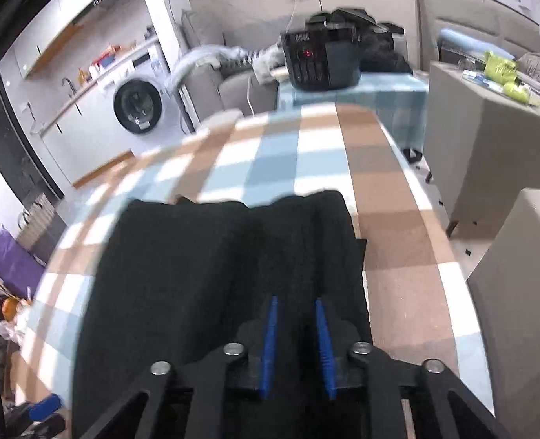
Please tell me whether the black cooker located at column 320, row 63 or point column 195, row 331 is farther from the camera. The black cooker located at column 320, row 63.
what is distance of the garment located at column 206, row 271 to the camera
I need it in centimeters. 16.0 cm.
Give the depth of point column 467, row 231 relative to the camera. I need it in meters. 0.663 m.
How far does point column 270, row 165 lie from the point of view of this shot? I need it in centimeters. 33.9 cm.
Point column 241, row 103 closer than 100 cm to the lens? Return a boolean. False
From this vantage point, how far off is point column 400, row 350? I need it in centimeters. 13.5 cm.
